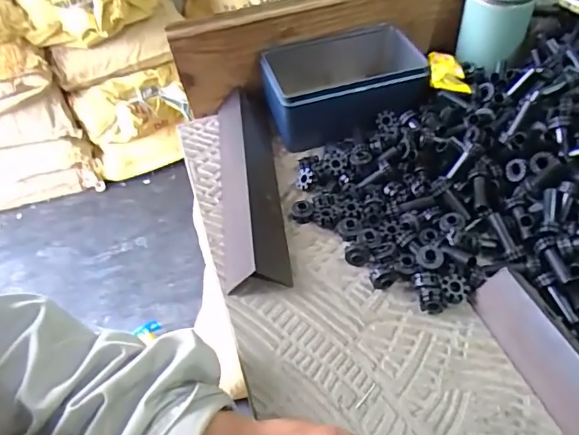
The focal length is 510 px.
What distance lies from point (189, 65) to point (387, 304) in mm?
308

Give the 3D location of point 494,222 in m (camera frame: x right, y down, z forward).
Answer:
(0.153, 0.004, 0.378)

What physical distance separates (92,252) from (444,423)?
1516 millimetres

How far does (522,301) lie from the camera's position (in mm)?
336

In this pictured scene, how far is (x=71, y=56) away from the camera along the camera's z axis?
1.62 m

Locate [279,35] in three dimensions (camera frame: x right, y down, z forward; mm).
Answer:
(-10, -181, 513)

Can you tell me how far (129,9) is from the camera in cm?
154.1

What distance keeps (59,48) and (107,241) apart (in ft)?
2.00

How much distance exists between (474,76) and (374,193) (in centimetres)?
16.3

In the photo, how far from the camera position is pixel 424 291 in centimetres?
35.7

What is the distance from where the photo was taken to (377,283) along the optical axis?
1.220ft

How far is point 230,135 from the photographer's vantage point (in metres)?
0.51

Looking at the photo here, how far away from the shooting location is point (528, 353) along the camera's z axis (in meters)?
0.33

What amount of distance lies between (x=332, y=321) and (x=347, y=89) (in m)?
0.22

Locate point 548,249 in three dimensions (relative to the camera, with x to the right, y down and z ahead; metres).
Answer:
(0.183, 0.022, 0.358)

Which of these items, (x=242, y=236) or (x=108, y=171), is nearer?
(x=242, y=236)

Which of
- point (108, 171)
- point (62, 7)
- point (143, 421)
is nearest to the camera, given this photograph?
point (143, 421)

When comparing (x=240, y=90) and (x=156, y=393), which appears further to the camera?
(x=240, y=90)

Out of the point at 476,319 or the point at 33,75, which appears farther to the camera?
the point at 33,75

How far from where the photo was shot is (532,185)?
389mm

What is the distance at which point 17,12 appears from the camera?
1.49m

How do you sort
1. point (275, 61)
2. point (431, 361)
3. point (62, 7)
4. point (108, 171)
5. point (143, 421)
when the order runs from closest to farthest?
1. point (143, 421)
2. point (431, 361)
3. point (275, 61)
4. point (62, 7)
5. point (108, 171)

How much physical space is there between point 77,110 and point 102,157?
178 millimetres
